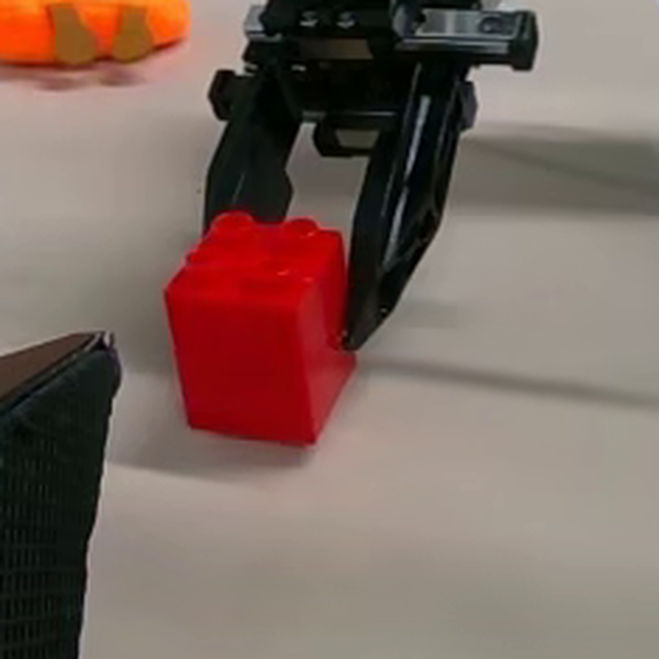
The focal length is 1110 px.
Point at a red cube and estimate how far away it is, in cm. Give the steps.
Location: (253, 298)
Edges: (249, 217), (271, 438)
Size in the image = √((271 - 249)² + (438 - 217)²) = 222 px
True size ≈ 5.0 cm
Distance from the camera = focal length × true size / size in the image = 1110 × 5.0 / 222 = 25.0 cm
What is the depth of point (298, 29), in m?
0.279
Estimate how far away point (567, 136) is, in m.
0.414
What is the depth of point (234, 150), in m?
0.287
